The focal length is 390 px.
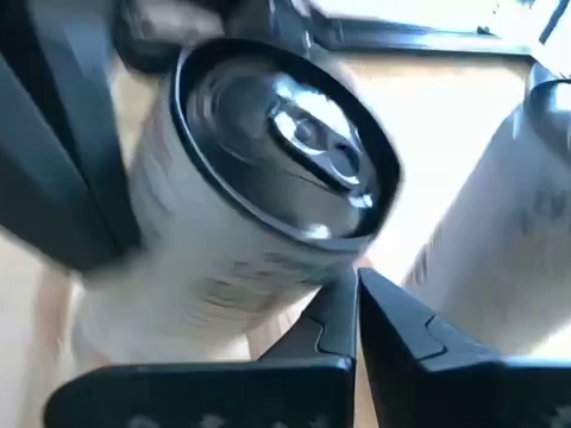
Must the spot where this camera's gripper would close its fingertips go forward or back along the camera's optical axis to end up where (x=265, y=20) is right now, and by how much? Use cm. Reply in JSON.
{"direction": "forward", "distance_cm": 4.0}

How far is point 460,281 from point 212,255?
80 mm

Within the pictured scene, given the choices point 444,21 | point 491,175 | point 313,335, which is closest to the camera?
point 313,335

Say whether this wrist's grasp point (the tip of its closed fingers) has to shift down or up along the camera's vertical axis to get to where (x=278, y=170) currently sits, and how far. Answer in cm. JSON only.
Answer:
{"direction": "up", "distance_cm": 2.8}

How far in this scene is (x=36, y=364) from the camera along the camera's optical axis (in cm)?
18.8

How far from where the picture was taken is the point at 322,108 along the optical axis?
92 mm

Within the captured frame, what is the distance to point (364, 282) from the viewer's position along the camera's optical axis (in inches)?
3.52

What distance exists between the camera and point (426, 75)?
419 mm

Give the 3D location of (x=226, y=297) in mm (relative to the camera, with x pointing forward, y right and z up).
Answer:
(88, -13, -19)

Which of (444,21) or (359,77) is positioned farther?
(444,21)

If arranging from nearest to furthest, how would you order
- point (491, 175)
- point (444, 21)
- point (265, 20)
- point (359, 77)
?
point (491, 175), point (265, 20), point (359, 77), point (444, 21)

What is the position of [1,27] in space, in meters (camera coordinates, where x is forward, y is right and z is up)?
(0.073, -0.049, 0.033)

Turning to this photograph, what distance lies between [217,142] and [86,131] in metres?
0.024

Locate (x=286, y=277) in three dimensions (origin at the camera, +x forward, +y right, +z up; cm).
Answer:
(8.2, 0.0, -1.3)

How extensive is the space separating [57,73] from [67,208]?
2.5cm

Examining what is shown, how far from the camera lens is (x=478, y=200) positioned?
103 mm

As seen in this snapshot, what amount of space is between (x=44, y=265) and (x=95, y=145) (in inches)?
6.97

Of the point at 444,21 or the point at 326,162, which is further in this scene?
the point at 444,21

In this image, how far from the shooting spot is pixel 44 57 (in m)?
0.074

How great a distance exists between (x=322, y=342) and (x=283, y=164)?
0.036 meters

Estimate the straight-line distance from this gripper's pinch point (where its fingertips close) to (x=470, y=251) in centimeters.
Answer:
3.3

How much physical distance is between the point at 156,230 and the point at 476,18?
1.998ft

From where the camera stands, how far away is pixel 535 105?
0.084 meters

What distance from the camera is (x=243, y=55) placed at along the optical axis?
0.092 metres

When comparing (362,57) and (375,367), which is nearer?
(375,367)

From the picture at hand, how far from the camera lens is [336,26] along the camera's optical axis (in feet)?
1.451

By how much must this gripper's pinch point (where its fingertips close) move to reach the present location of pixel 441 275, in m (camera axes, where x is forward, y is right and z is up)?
(0.016, 0.029, -0.002)
